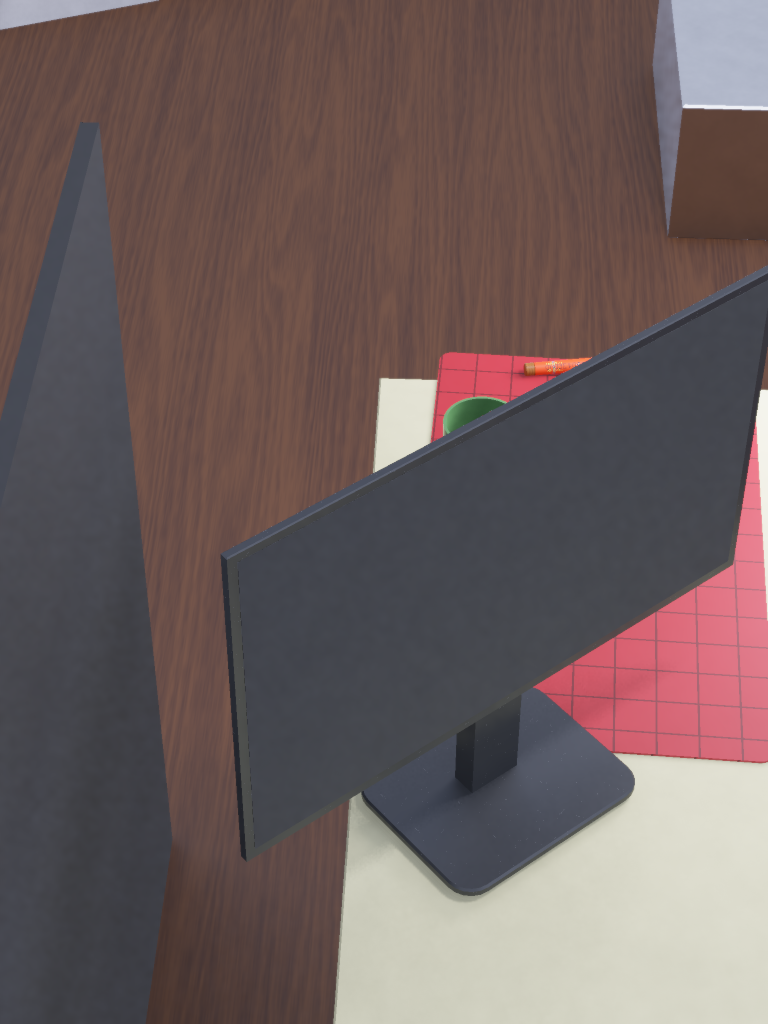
Seen from the camera, the monitor at (x=489, y=599) lies at a depth of 1.82 m.
The monitor at (x=489, y=599) and pixel (x=340, y=816) sit about 1.35 m from each other.
Seen from the camera, pixel (x=517, y=769) lies at a depth of 2.03 m.
When pixel (x=340, y=816) and pixel (x=545, y=852) are compared by distance to the camera, the closer is pixel (x=545, y=852).
Pixel (x=91, y=544) is at a depth of 2.30 m.
The photo places pixel (x=545, y=516) at a depth of 1.80 m.
The distance from the camera to pixel (x=488, y=719) is 1.95 m.
